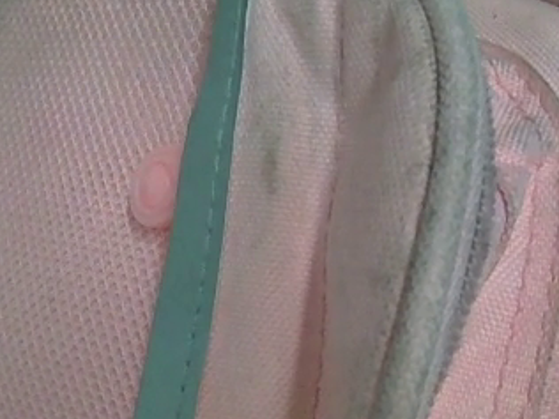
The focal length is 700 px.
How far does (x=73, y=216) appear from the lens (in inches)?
5.06

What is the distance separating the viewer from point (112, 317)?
12.1cm

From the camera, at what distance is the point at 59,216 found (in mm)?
130

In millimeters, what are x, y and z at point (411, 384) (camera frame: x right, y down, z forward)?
(14, 19, 73)

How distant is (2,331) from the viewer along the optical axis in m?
0.131

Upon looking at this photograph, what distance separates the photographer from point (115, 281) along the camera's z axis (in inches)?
4.81

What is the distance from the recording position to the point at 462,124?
0.084 meters

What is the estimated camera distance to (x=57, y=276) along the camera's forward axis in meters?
0.128

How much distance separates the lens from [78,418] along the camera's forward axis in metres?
0.120

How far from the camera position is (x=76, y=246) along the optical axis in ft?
0.417
